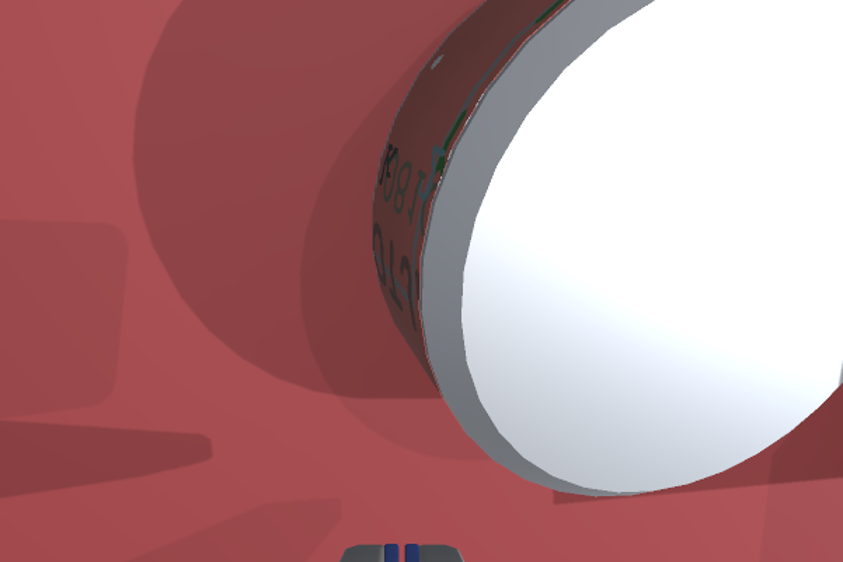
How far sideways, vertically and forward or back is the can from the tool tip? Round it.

Right by 3cm, then up by 6cm, then forward by 0cm.

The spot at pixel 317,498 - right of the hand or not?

No.

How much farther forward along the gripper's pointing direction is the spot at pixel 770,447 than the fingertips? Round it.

6cm.

